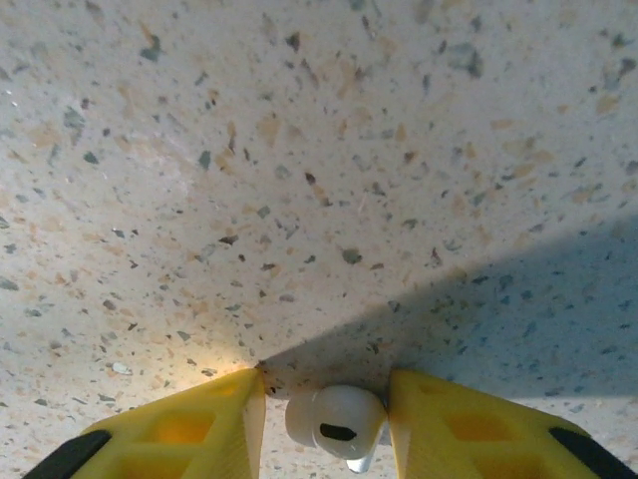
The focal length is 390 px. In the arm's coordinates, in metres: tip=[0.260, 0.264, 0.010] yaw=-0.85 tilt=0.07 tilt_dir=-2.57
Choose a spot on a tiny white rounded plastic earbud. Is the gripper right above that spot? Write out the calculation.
Tiny white rounded plastic earbud: pixel (333, 420)
Going straight down, the gripper lands at: (326, 388)
Error right in the image ≈ 0.002 m
Error up in the image ≈ -0.001 m
Image right, in the arm's axes = (cos(yaw), sin(yaw)) = (cos(-0.85), sin(-0.85)) = (0.660, -0.751)
Image up, in the arm's axes = (-sin(yaw), cos(yaw)) = (0.751, 0.660)
Move = error right × image right + error up × image up = 0.002 × (0.660, -0.751) + (-0.001) × (0.751, 0.660) = (0.001, -0.002) m
Goal = tip + move = (0.260, 0.264) + (0.001, -0.002) = (0.261, 0.262) m
Length of the move = √(0.001² + (-0.002)²) = 0.002 m
Lined up (within 0.02 m)? 0.002 < 0.02, so yes
